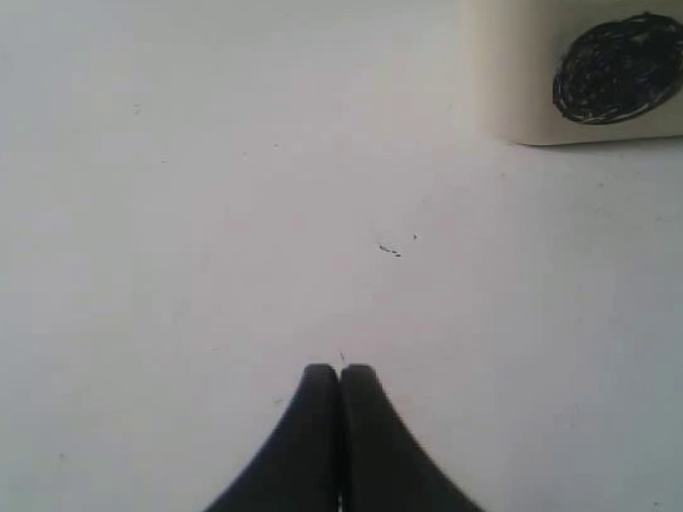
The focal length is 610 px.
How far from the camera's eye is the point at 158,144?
0.929ft

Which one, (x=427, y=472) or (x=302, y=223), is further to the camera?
(x=302, y=223)

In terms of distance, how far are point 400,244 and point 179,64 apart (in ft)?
0.586

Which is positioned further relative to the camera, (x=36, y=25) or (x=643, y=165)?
(x=36, y=25)

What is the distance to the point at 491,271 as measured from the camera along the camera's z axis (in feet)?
0.689

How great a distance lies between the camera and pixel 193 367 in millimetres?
202

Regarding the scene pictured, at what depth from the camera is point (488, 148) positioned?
0.250m

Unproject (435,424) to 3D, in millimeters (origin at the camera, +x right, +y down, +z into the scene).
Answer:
(27, 48, 178)

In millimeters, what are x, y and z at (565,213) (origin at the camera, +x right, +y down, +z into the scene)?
(80, -15, 222)

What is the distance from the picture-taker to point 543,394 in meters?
0.180

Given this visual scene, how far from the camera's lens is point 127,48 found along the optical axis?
34.7 cm

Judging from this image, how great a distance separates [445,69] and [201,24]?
0.151m

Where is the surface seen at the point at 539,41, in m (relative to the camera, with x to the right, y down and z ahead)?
(0.065, -0.071, 0.206)

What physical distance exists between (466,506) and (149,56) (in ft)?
1.052

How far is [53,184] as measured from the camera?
10.84 inches

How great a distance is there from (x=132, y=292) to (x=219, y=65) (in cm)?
14.7

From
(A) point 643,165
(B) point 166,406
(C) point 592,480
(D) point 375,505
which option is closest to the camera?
(D) point 375,505

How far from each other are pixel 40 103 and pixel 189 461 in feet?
0.748

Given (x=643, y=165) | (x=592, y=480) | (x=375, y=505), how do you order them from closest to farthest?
(x=375, y=505), (x=592, y=480), (x=643, y=165)

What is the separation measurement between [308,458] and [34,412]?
0.502 feet

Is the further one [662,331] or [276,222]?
[276,222]

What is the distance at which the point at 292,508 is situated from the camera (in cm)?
7.1

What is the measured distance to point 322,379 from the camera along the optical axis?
110 mm
